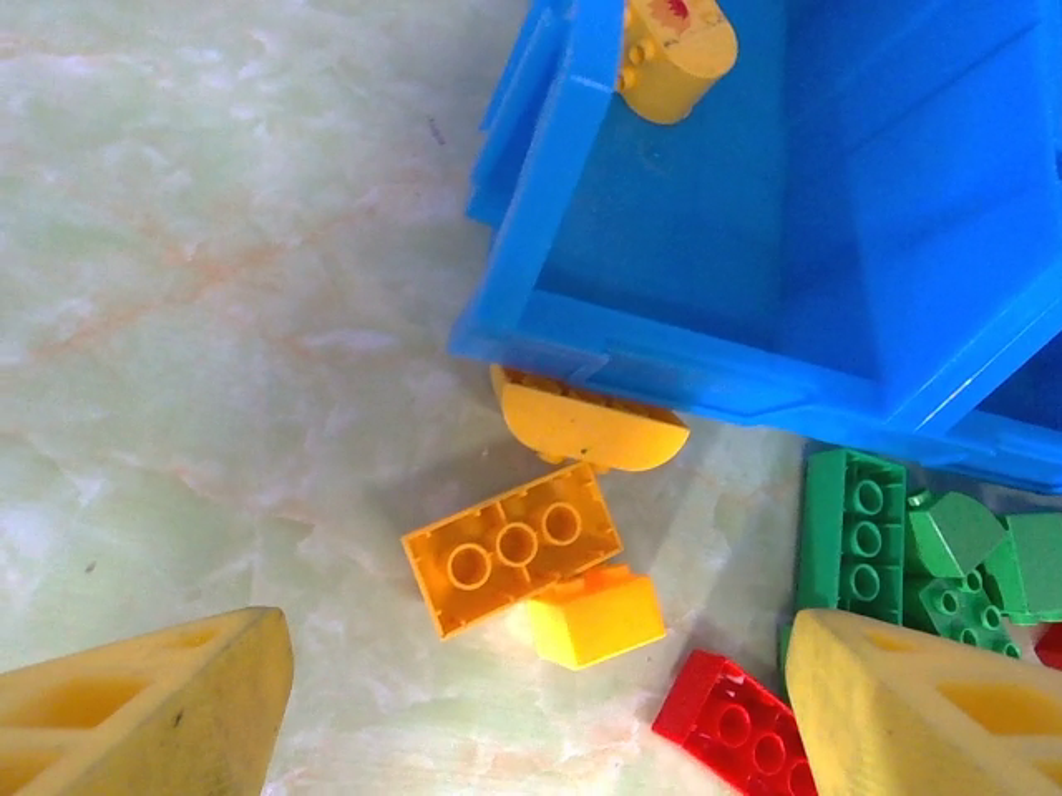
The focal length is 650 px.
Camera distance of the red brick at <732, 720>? around 214 millimeters
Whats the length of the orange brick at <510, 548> around 64 millimeters
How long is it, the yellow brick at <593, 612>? around 44 millimeters
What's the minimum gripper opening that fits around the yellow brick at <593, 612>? around 25 millimeters
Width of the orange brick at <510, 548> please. around 31 millimeters
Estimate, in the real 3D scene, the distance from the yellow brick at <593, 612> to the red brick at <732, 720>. around 68 millimeters
